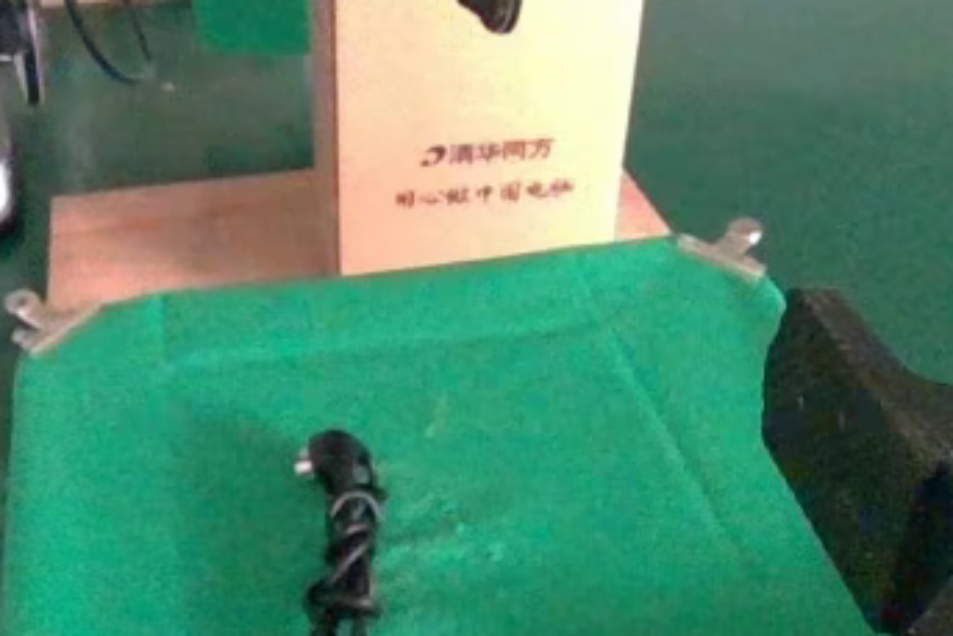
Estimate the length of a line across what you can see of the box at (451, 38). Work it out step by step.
Real size ≈ 41.5 cm
Endpoints: (315, 38), (637, 38)
Size in the image = 637 - 315 = 322 px
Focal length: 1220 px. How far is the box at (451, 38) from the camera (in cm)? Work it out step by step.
Distance from the camera = focal length * real size / size in the image = 1220 * 41.5 / 322 = 157.2 cm
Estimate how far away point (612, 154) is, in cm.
166.2
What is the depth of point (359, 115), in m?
1.57
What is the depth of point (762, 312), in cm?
92.9
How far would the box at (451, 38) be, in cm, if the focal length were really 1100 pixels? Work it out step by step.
Distance from the camera = focal length * real size / size in the image = 1100 * 41.5 / 322 = 141.8 cm
